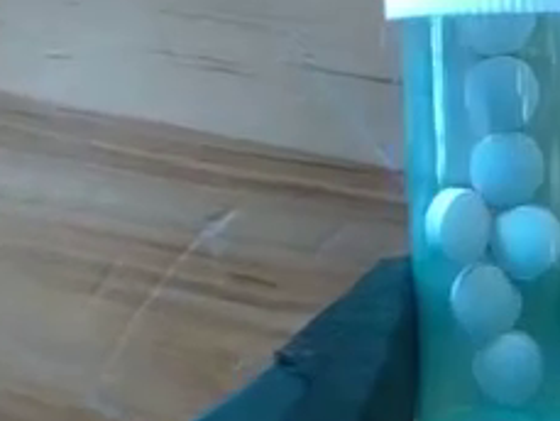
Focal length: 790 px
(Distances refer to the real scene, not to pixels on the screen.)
**Question:** What's the as-the-crow-flies distance from pixel 446,30 to pixel 436,304? A rough figure will do.
**Answer:** 3 centimetres.

**Question:** What is the distance between the camera and the green bottle at 492,214?
1: 17 centimetres
2: 9 centimetres
3: 5 centimetres
**Answer:** 2

**Question:** please estimate depth for pixel 446,30
1: 14 centimetres
2: 9 centimetres
**Answer:** 2

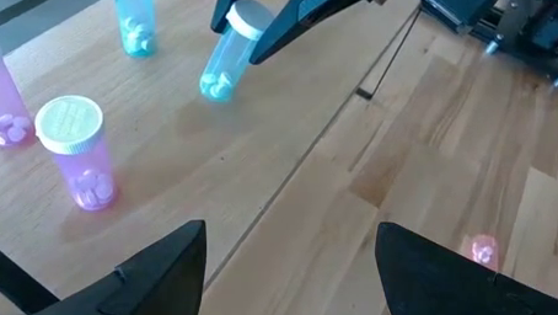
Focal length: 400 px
**Question:** What's the as-the-crow-flies distance from pixel 541,7 to pixel 486,183?
1: 18 centimetres
2: 30 centimetres
3: 10 centimetres
4: 52 centimetres
**Answer:** 2

**Question:** What is the distance between the camera and the teal-green bottle at 130,3?
1: 11 centimetres
2: 24 centimetres
**Answer:** 2

**Question:** please estimate depth for the shelf board at 175,193
1: 22 centimetres
2: 39 centimetres
**Answer:** 1

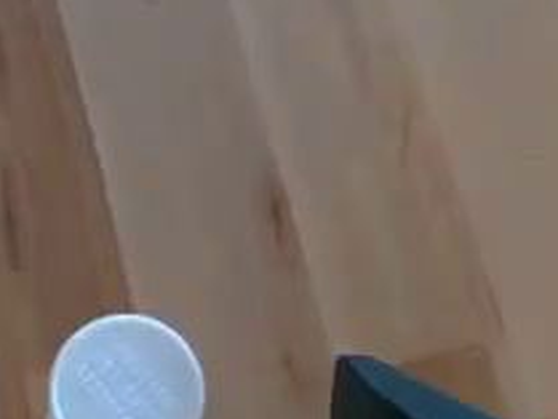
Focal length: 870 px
**Question:** What's the as-the-crow-flies distance from pixel 319,350 to pixel 471,166?
1: 6 centimetres
2: 4 centimetres
3: 10 centimetres
4: 3 centimetres
**Answer:** 1

**Question:** What is the distance between the camera and pixel 73,401?
1: 31 centimetres
2: 14 centimetres
3: 68 centimetres
**Answer:** 2

**Question:** please estimate depth for pixel 428,97
1: 16 centimetres
2: 10 centimetres
3: 7 centimetres
4: 24 centimetres
**Answer:** 4

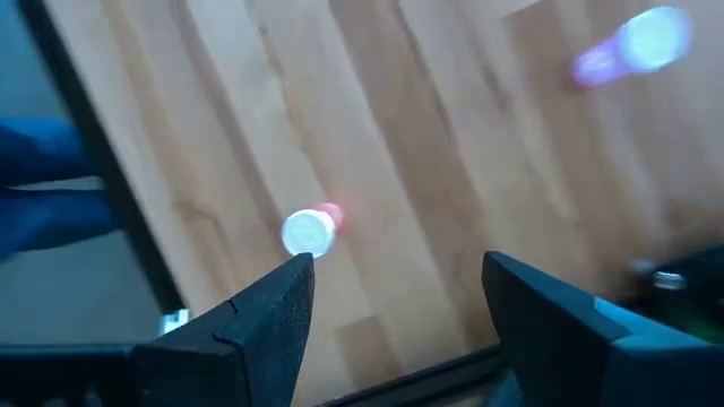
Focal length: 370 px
**Question:** What's the as-the-crow-flies distance from pixel 424,364 to the pale-capped pink bottle at 308,231?
1: 27 centimetres
2: 14 centimetres
**Answer:** 2

**Question:** What is the distance between the camera and the pale-capped pink bottle at 308,231?
1: 41 centimetres
2: 59 centimetres
3: 28 centimetres
4: 20 centimetres
**Answer:** 4

**Question:** please estimate depth for pixel 608,154
1: 24 centimetres
2: 15 centimetres
**Answer:** 1

